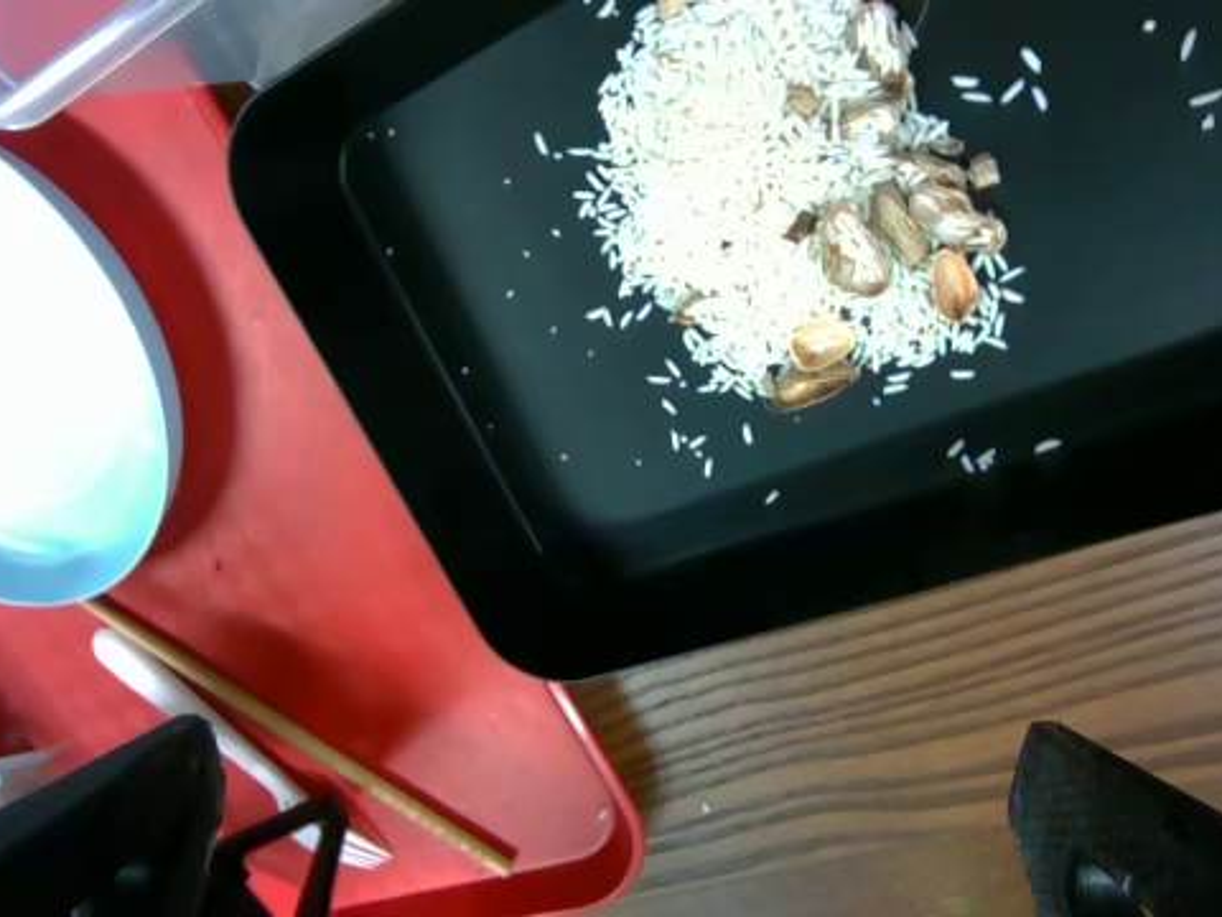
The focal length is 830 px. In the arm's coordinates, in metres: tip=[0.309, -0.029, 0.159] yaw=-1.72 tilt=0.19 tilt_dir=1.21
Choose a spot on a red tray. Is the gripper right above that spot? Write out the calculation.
Red tray: at (294, 584)
Going straight down, the gripper lands at: (724, 368)
Error right in the picture ≈ -0.159 m
Error up in the picture ≈ -0.097 m
Picture right, in the arm's axes = (cos(yaw), sin(yaw)) = (cos(-1.72), sin(-1.72)) = (-0.149, -0.989)
Picture up, in the arm's axes = (-sin(yaw), cos(yaw)) = (0.989, -0.149)
Move = error right × picture right + error up × picture up = -0.159 × (-0.149, -0.989) + (-0.097) × (0.989, -0.149) = (-0.072, 0.172) m
Goal = tip + move = (0.309, -0.029) + (-0.072, 0.172) = (0.237, 0.143) m
Length of the move = √((-0.072)² + 0.172²) = 0.186 m
Lined up (within 0.02 m)? 0.186 ≥ 0.02, so no
